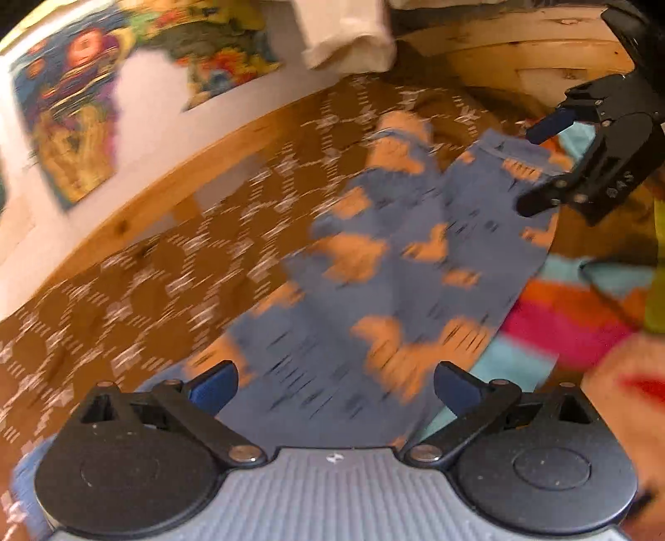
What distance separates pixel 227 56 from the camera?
0.479 m

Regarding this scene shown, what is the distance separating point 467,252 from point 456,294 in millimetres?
52

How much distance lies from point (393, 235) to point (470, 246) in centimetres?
7.5

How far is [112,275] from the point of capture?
1.198 ft

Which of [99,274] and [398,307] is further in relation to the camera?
[99,274]

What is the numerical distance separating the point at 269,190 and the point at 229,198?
0.248 ft

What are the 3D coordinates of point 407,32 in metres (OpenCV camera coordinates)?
(0.157, -0.579, 0.506)

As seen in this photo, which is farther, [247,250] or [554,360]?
[247,250]

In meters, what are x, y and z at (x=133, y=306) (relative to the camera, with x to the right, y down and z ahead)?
(-0.270, 0.019, 0.351)

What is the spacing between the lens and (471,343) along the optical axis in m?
0.203

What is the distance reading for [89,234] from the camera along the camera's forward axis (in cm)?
39.1

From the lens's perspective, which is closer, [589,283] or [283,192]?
[589,283]

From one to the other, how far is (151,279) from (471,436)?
43.8 cm

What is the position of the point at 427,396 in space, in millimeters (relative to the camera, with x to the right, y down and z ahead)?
(61, 70, 197)

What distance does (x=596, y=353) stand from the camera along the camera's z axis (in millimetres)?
156

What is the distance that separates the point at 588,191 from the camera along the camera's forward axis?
121 mm

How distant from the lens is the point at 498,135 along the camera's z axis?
32.6 centimetres

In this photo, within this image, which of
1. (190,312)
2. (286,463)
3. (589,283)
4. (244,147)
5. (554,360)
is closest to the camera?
(286,463)

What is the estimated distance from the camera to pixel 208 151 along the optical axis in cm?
47.1

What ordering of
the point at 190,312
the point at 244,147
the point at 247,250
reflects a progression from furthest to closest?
the point at 244,147 → the point at 247,250 → the point at 190,312

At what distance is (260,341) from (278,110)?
469mm

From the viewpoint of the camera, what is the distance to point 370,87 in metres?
0.437
